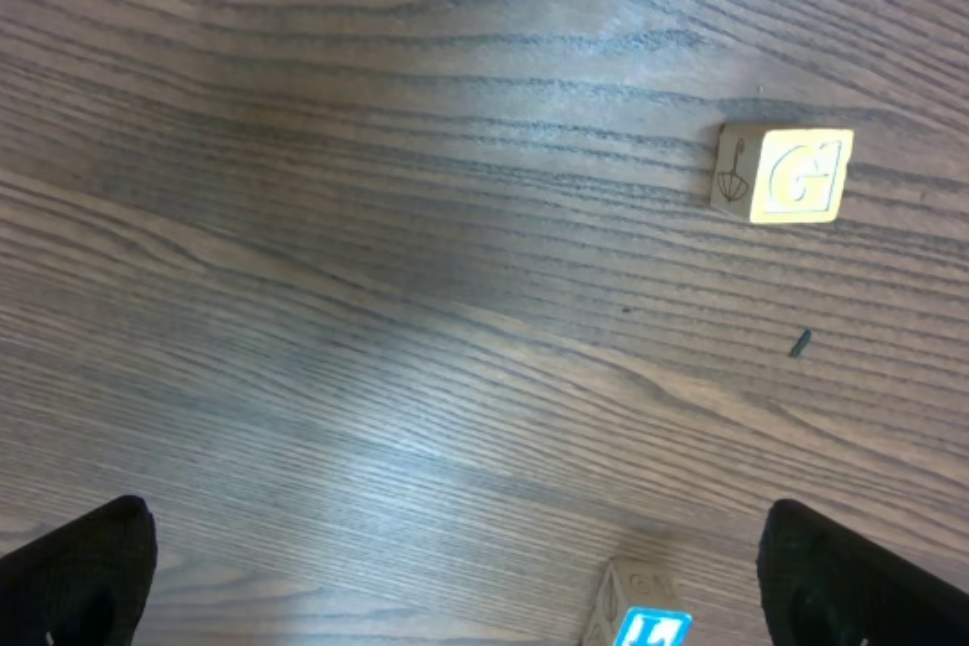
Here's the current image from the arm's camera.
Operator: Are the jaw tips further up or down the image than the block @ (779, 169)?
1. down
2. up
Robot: 1
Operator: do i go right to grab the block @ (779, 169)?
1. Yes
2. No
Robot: 1
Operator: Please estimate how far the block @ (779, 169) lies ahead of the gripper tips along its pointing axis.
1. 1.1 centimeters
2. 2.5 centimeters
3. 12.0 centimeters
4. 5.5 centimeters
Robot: 3
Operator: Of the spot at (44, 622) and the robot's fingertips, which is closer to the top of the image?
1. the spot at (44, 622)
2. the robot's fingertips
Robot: 2
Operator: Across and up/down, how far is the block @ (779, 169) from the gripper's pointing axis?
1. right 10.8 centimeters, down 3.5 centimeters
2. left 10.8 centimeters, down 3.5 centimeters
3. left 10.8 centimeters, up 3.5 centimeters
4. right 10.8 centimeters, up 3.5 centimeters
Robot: 4
